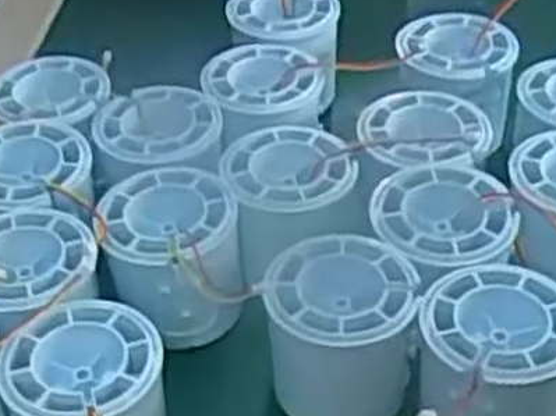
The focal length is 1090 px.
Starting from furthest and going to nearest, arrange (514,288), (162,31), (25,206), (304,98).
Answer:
1. (162,31)
2. (304,98)
3. (25,206)
4. (514,288)

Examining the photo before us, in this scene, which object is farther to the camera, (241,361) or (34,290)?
(241,361)

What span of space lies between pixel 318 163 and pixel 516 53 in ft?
0.389

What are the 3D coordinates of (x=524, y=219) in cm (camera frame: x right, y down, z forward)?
(9.3, 0.4, 41.8)

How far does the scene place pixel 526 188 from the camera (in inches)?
16.83

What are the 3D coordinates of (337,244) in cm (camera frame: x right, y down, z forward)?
(2.2, 1.3, 40.4)

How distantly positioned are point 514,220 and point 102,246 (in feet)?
0.503

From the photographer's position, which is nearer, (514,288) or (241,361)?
(514,288)

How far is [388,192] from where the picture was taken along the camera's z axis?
1.379 ft

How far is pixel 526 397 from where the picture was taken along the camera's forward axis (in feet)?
1.183

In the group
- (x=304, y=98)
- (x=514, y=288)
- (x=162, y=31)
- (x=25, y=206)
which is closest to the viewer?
(x=514, y=288)

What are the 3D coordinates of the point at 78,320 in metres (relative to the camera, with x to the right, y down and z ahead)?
(-0.070, 0.039, 0.380)

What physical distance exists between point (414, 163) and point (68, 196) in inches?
5.42

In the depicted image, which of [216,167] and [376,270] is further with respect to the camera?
[216,167]

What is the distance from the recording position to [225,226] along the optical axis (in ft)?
1.361

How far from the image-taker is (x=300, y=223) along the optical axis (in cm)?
42.5

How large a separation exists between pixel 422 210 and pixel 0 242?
0.162 metres

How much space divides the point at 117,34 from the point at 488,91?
0.297 metres

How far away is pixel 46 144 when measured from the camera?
46.3 cm

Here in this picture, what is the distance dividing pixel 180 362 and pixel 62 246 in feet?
0.219

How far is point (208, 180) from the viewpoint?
436 millimetres

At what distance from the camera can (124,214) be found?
421 mm

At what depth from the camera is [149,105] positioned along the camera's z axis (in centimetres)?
47.7
